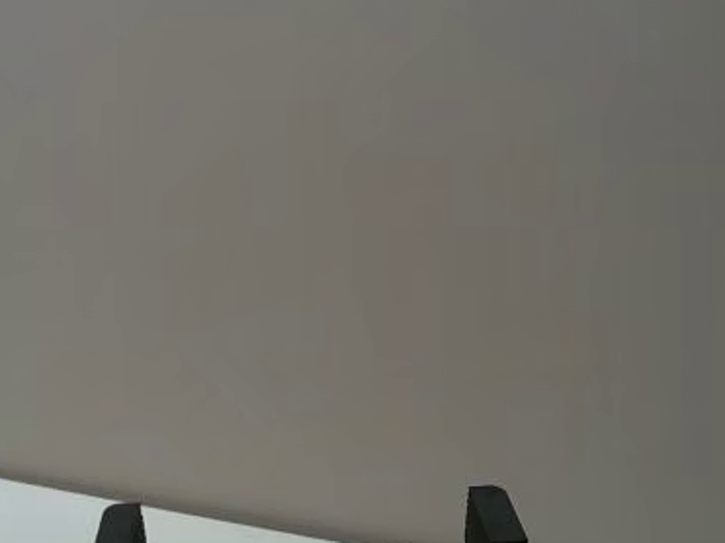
How far off is pixel <487, 0> from whoever took this picture (metres)? Just the number.
0.335
the camera and pixel <686, 385> less than 0.77 meters apart?
yes
At what distance from the camera does pixel <700, 542> appear (metres)? Just the number.
0.394
How far off is pixel <511, 6> from pixel <632, 362> (metres)? Just the number.
0.171
I'm wondering how far pixel <686, 385> is from pixel <600, 149>. (in metres) Just the number.
0.119
Is the gap between the camera and pixel <632, 362> smaller than 0.2 meters?
no
